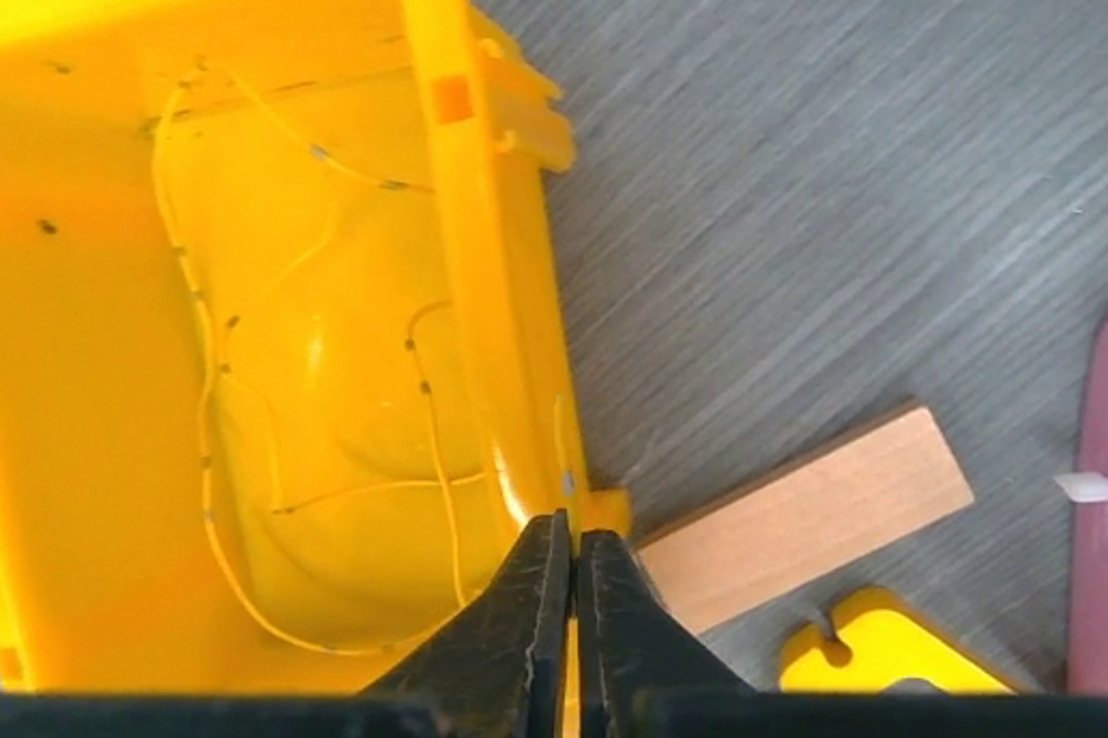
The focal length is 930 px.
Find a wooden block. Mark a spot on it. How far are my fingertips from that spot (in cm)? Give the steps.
Where the fingertips would meet: pixel (572, 543), depth ≈ 14.9 cm
Wooden block: pixel (842, 500), depth ≈ 21.4 cm
Ahead = object depth − fingertip depth = 21.4 − 14.9 = 6.5 cm
Right of the fingertips ≈ 6.1 cm
Down from the fingertips ≈ -0.2 cm
Straight-line distance = √(ahead² + right² + down²) = √(6.5² + 6.1² + (-0.2)²) = 8.9 cm
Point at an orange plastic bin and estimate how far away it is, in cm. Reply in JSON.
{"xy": [209, 136], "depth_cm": 23.2}
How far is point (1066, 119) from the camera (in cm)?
20.2
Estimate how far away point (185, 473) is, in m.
0.233
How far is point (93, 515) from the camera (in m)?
0.203
